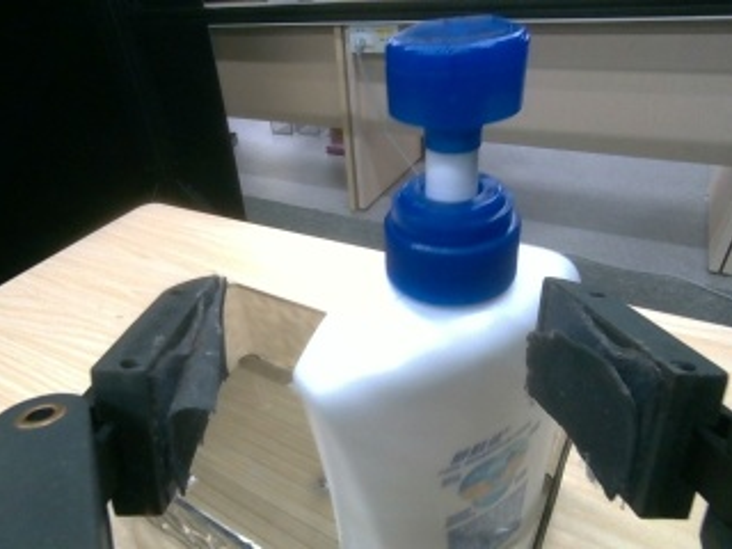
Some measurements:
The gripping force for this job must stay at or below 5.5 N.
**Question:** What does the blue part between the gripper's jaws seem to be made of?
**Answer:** Hard plastic

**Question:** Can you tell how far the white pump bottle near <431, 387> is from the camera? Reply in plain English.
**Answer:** Around 5.3 inches.

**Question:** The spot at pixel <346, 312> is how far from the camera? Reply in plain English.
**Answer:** About 5.7 inches from the camera.

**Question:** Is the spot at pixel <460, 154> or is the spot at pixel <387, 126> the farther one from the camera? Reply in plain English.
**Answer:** The spot at pixel <387, 126>, by depth.

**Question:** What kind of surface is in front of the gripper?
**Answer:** It is a light tabletop with a wood-grain look.

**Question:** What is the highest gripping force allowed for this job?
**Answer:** The highest gripping force allowed is 5.5 N.

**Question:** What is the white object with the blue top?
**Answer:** Bottle

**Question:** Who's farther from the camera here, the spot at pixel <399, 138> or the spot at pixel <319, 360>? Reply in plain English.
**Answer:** It's the spot at pixel <399, 138>.

